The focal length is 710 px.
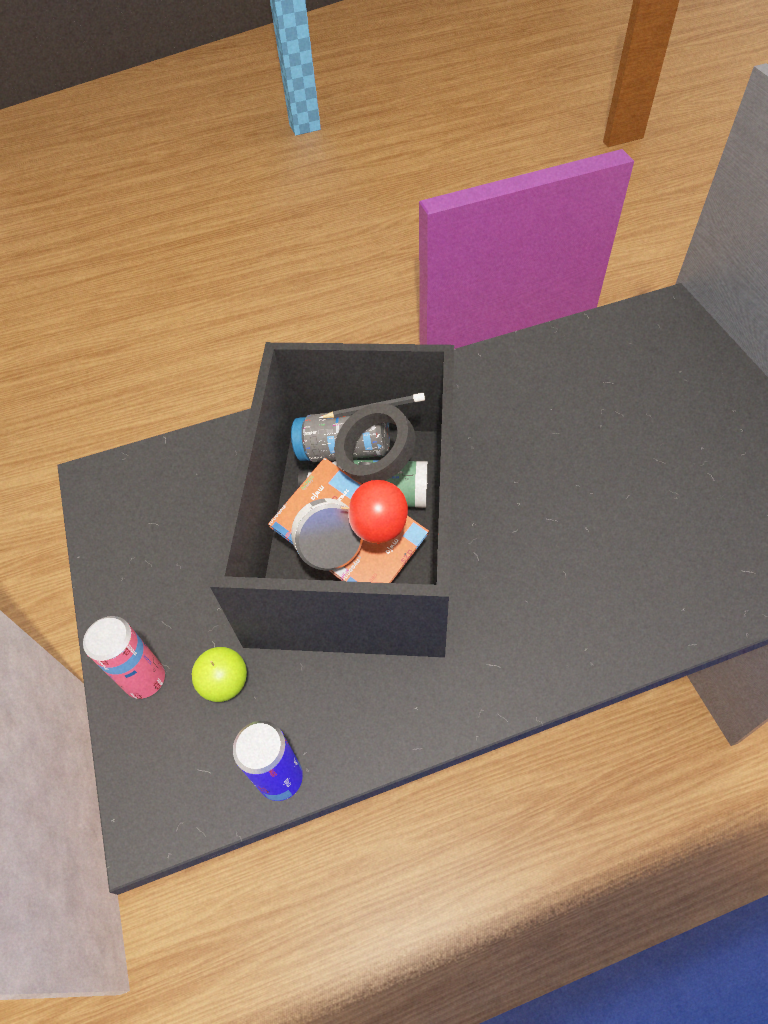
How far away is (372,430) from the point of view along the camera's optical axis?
3.119 feet

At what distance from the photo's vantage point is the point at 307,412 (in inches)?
42.55

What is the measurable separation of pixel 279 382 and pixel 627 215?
85.58 inches

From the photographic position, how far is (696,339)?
1.184 meters

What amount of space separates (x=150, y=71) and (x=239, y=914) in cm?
369.0

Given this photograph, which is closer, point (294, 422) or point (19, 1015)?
point (294, 422)

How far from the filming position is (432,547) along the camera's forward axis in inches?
38.72

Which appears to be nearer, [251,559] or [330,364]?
[251,559]

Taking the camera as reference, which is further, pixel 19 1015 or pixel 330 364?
pixel 19 1015

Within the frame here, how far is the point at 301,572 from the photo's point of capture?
971 mm

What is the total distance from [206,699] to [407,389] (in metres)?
0.501

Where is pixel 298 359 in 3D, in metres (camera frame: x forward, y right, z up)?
(0.989, -0.119, 0.212)

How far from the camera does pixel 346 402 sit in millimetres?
1056

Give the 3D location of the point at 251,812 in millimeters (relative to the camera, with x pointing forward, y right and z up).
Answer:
(806, -150, -341)

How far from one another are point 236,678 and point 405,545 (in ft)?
0.867

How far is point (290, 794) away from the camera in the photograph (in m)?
0.801

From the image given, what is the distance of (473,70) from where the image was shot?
3328 millimetres
